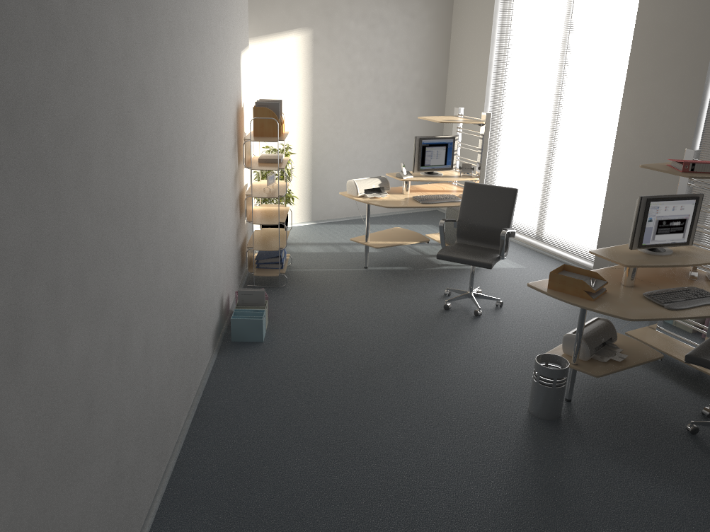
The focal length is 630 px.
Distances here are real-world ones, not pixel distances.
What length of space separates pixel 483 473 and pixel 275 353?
6.10 ft

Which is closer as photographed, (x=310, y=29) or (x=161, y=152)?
(x=161, y=152)

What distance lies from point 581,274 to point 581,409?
35.0 inches

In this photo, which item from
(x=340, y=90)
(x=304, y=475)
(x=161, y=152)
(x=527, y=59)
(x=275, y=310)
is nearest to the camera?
(x=161, y=152)

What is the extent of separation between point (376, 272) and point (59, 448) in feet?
14.9

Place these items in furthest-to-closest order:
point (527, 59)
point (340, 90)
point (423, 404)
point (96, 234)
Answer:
1. point (340, 90)
2. point (527, 59)
3. point (423, 404)
4. point (96, 234)

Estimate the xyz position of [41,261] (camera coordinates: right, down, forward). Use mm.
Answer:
(-945, -14, 1896)

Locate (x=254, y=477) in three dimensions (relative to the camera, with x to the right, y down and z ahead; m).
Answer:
(-0.54, 1.14, 3.38)

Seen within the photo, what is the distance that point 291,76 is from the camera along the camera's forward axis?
7253 mm

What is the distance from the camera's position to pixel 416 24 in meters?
7.80

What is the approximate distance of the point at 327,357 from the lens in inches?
184

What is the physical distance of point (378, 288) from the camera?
5996 mm

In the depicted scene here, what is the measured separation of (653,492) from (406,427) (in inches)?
55.0

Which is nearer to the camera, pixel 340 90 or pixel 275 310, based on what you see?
pixel 275 310

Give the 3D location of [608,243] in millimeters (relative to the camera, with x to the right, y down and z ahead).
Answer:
(2560, -232, 6330)

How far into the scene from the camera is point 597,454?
12.0 ft

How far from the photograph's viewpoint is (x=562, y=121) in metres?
6.88

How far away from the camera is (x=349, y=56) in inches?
296

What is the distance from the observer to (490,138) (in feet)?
25.5

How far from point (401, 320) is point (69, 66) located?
3.70 m

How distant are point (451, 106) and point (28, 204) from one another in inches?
280

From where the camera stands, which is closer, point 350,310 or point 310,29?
point 350,310

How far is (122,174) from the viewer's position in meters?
2.59
